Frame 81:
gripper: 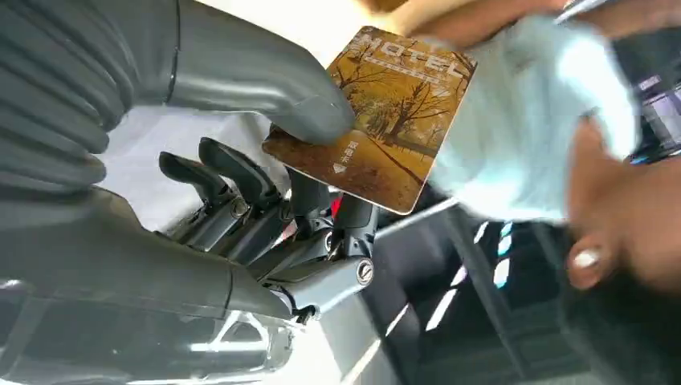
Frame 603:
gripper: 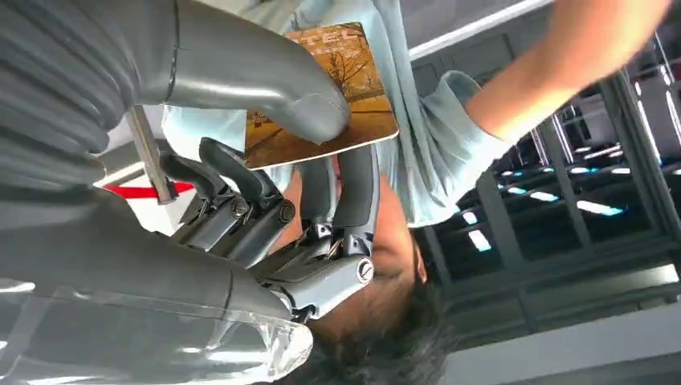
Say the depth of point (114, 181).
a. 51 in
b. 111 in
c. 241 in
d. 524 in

b

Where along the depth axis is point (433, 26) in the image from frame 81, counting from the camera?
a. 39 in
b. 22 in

b

